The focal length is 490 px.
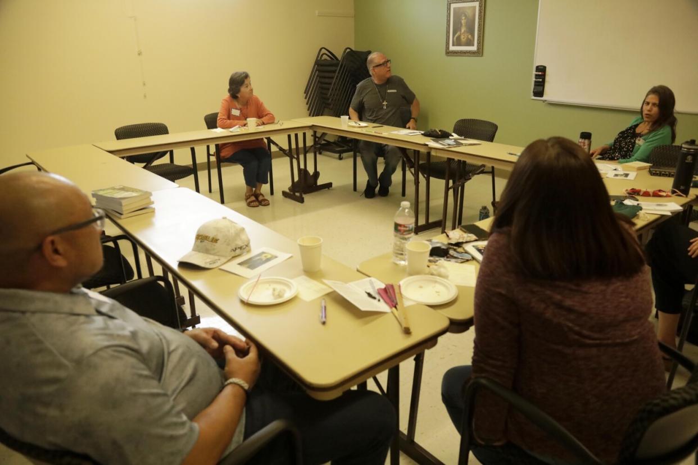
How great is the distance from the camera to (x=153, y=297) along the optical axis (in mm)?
1818

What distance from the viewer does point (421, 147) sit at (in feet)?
12.3

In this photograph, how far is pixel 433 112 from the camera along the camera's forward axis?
239 inches

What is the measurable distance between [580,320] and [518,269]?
0.52ft

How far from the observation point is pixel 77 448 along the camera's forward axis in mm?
870

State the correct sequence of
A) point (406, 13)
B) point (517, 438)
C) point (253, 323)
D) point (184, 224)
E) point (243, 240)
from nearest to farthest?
point (517, 438), point (253, 323), point (243, 240), point (184, 224), point (406, 13)

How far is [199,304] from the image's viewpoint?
9.33ft

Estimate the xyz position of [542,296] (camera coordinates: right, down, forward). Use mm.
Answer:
(398, 132, 1012)

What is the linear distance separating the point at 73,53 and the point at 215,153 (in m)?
2.01

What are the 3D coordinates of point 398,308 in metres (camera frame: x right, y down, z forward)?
(0.14, 0.21, 1.37)

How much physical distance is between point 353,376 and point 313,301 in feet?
1.20

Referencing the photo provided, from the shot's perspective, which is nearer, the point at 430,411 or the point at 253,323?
the point at 253,323

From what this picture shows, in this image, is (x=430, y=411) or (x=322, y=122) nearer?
(x=430, y=411)

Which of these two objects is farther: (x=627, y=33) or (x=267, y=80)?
(x=267, y=80)

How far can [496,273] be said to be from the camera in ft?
3.48

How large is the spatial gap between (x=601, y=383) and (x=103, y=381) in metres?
0.98

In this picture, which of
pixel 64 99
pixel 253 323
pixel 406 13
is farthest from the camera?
pixel 406 13

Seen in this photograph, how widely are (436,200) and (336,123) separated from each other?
48.0 inches

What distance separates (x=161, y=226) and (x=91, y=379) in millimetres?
1296

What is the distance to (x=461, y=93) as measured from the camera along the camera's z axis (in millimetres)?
5699

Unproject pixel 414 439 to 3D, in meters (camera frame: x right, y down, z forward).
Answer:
(0.24, 0.77, 1.83)

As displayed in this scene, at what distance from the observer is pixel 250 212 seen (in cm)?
449

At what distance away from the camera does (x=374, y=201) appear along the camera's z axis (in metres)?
4.73
